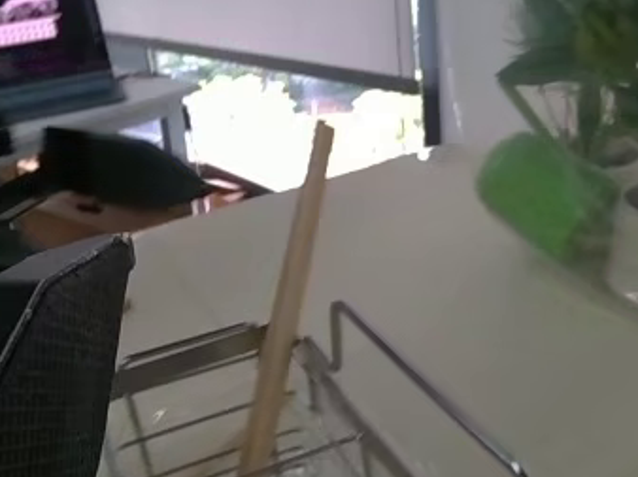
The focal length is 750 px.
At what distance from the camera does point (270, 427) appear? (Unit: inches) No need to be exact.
Its depth is about 11in.
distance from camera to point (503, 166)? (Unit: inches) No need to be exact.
Roughly 23in from the viewpoint.
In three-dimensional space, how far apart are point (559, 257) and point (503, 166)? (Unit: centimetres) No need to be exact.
Close to 8cm.
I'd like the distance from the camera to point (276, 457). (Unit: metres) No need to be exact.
Close to 0.31m.
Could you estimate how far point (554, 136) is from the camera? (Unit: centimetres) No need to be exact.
It's roughly 54cm from the lens.
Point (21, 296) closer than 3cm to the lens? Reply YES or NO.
NO
